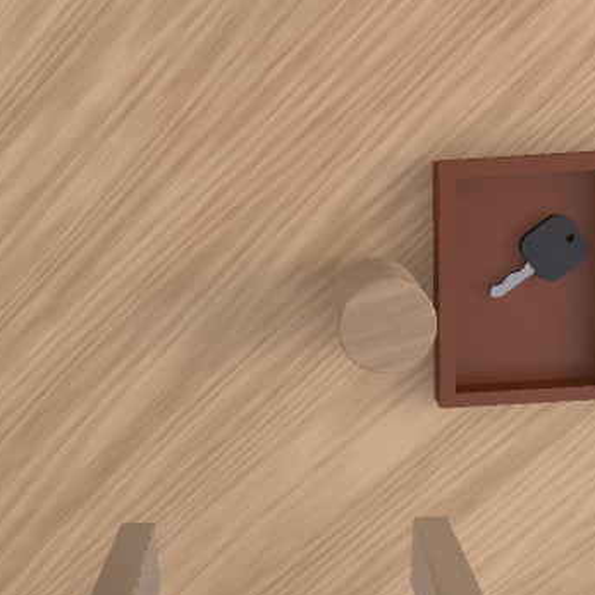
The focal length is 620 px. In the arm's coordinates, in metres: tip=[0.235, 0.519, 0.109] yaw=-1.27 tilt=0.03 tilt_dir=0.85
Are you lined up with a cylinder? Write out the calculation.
Cylinder: at (382, 315)
Spot straight below the gripper: (287, 312)
Error right in the picture ≈ 0.039 m
Error up in the picture ≈ 0.012 m
Picture right, in the arm's axes = (cos(yaw), sin(yaw)) = (cos(-1.27), sin(-1.27)) = (0.296, -0.955)
Picture up, in the arm's axes = (-sin(yaw), cos(yaw)) = (0.955, 0.296)
Move = error right · picture right + error up · picture up = 0.039 · (0.296, -0.955) + 0.012 · (0.955, 0.296) = (0.023, -0.034) m
Goal = tip + move = (0.235, 0.519) + (0.023, -0.034) = (0.258, 0.485) m
Length of the move = √(0.023² + (-0.034)²) = 0.041 m
Lined up (within 0.02 m)? 0.041 ≥ 0.02, so no
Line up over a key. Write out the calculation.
Key: at (545, 253)
Spot straight below the gripper: (287, 312)
Error right in the picture ≈ 0.118 m
Error up in the picture ≈ 0.029 m
Picture right, in the arm's axes = (cos(yaw), sin(yaw)) = (cos(-1.27), sin(-1.27)) = (0.296, -0.955)
Picture up, in the arm's axes = (-sin(yaw), cos(yaw)) = (0.955, 0.296)
Move = error right · picture right + error up · picture up = 0.118 · (0.296, -0.955) + 0.029 · (0.955, 0.296) = (0.063, -0.104) m
Goal = tip + move = (0.235, 0.519) + (0.063, -0.104) = (0.298, 0.415) m
Length of the move = √(0.063² + (-0.104)²) = 0.122 m
Already lined up (within 0.02 m)? 0.122 ≥ 0.02, so no
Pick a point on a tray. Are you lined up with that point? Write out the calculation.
Tray: at (537, 315)
Spot straight below the gripper: (287, 312)
Error right in the picture ≈ 0.118 m
Error up in the picture ≈ -0.001 m
Picture right, in the arm's axes = (cos(yaw), sin(yaw)) = (cos(-1.27), sin(-1.27)) = (0.296, -0.955)
Picture up, in the arm's axes = (-sin(yaw), cos(yaw)) = (0.955, 0.296)
Move = error right · picture right + error up · picture up = 0.118 · (0.296, -0.955) + (-0.001) · (0.955, 0.296) = (0.034, -0.113) m
Goal = tip + move = (0.235, 0.519) + (0.034, -0.113) = (0.269, 0.406) m
Length of the move = √(0.034² + (-0.113)²) = 0.118 m
Lined up (within 0.02 m)? 0.118 ≥ 0.02, so no
